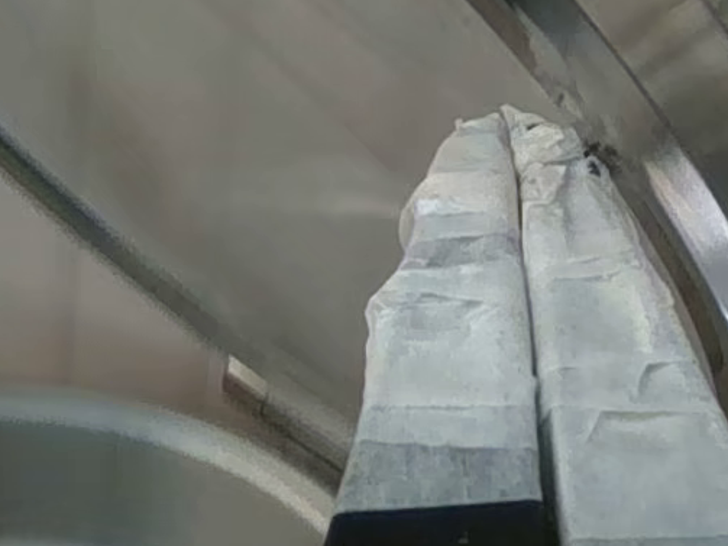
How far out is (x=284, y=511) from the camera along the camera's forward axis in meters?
0.38

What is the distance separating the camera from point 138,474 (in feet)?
1.29

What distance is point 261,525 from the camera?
1.270 ft

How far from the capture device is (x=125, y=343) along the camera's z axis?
18.36 inches

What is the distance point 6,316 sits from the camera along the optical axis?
1.609ft
